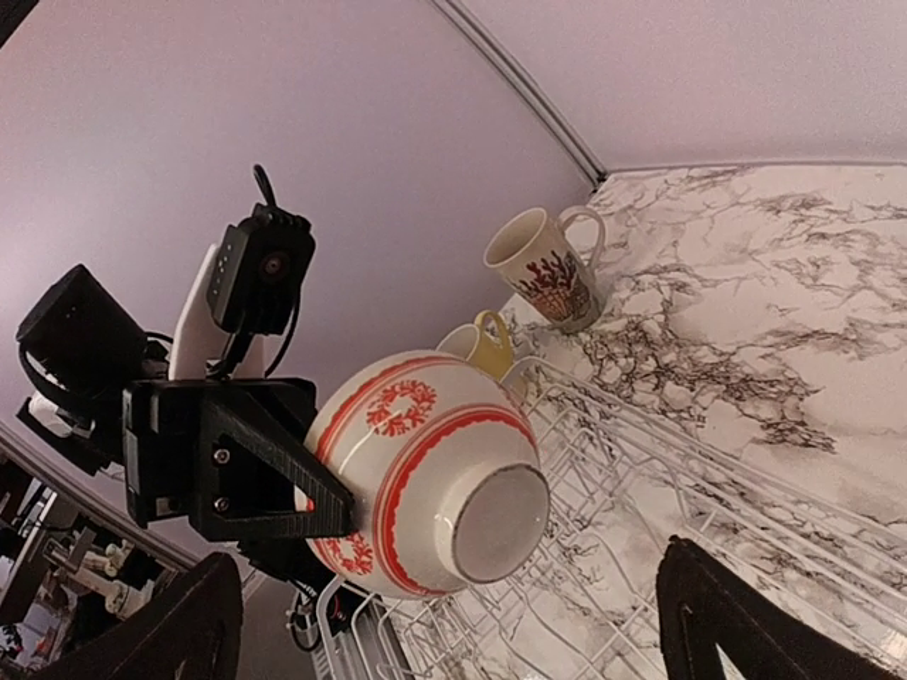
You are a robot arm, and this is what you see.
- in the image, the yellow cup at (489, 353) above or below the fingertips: Above.
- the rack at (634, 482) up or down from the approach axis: Down.
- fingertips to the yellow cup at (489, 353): 17.6 inches.
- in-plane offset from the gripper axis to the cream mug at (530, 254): Right: 3.8 inches; down: 2.2 inches.
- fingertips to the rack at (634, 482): 13.5 inches.
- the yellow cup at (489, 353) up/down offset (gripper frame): Down: 6.5 inches.
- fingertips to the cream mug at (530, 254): 17.7 inches.
